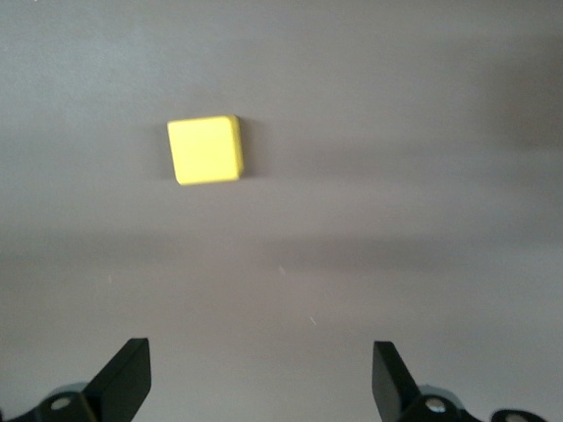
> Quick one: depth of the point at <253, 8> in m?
around 0.317 metres
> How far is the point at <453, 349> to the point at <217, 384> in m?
around 0.261 metres
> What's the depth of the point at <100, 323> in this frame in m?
around 0.394 metres
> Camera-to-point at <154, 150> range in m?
around 0.348 metres
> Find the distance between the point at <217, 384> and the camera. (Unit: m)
around 0.416 metres
